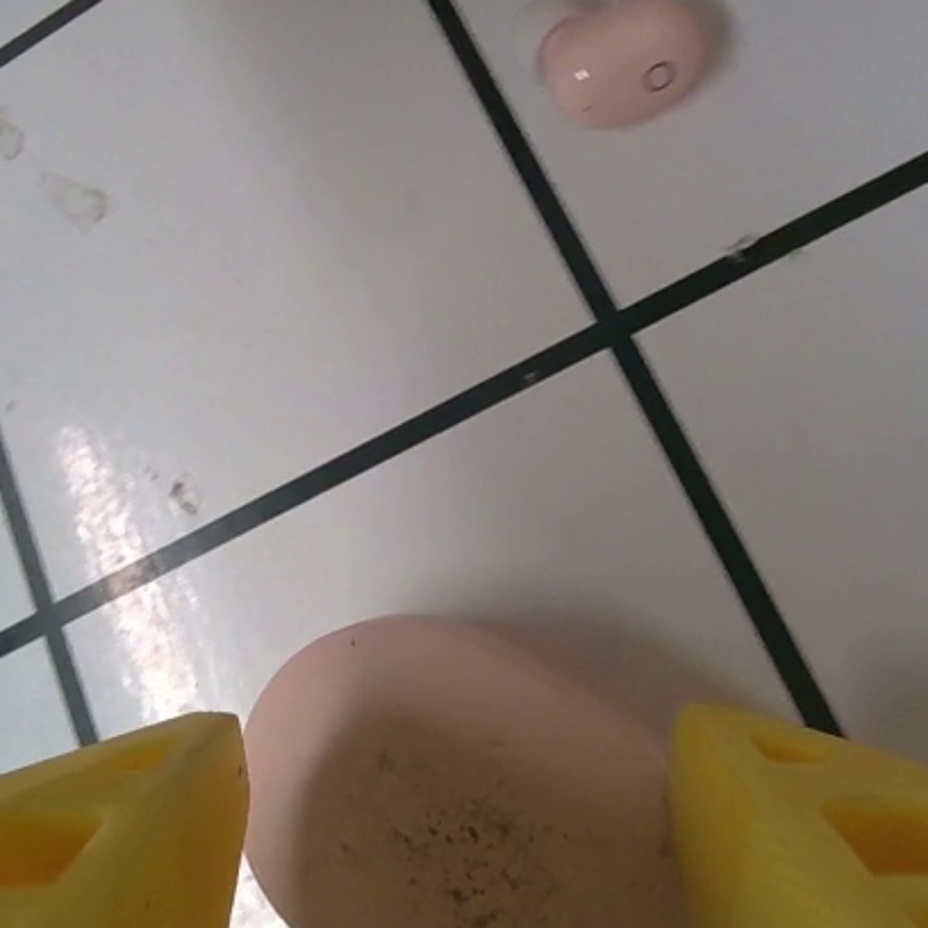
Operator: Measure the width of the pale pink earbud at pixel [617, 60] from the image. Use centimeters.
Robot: 2.3 cm
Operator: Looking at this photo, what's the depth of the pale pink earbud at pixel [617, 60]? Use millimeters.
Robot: 122 mm
